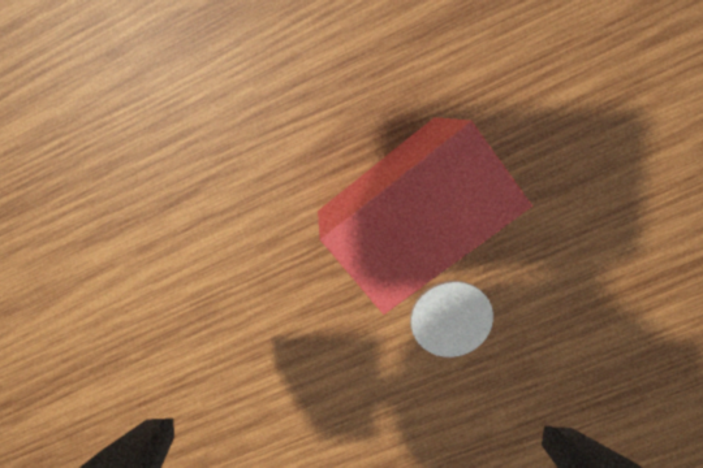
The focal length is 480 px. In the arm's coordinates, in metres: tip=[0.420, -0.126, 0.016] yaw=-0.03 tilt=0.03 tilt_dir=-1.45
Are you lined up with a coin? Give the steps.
Coin: at (451, 319)
Going straight down, the gripper lands at: (340, 311)
Offset right in the image ≈ 0.034 m
Offset up in the image ≈ 0.000 m
Image right, in the arm's axes = (cos(yaw), sin(yaw)) = (cos(-0.03), sin(-0.03)) = (1.000, -0.030)
Image up, in the arm's axes = (-sin(yaw), cos(yaw)) = (0.030, 1.000)
Move = offset right × image right + offset up × image up = 0.034 × (1.000, -0.030) + 0.000 × (0.030, 1.000) = (0.034, -0.001) m
New position = tip + move = (0.420, -0.126) + (0.034, -0.001) = (0.454, -0.127) m
Length of the move = √(0.034² + (-0.001)²) = 0.034 m
Lined up (within 0.02 m)? 0.034 ≥ 0.02, so no
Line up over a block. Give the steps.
Block: at (419, 211)
Going straight down, the gripper lands at: (340, 311)
Offset right in the image ≈ 0.015 m
Offset up in the image ≈ 0.039 m
Image right, in the arm's axes = (cos(yaw), sin(yaw)) = (cos(-0.03), sin(-0.03)) = (1.000, -0.030)
Image up, in the arm's axes = (-sin(yaw), cos(yaw)) = (0.030, 1.000)
Move = offset right × image right + offset up × image up = 0.015 × (1.000, -0.030) + 0.039 × (0.030, 1.000) = (0.016, 0.039) m
New position = tip + move = (0.420, -0.126) + (0.016, 0.039) = (0.436, -0.087) m
Length of the move = √(0.016² + 0.039²) = 0.042 m
Lined up before moving (within 0.02 m)? 0.042 ≥ 0.02, so no
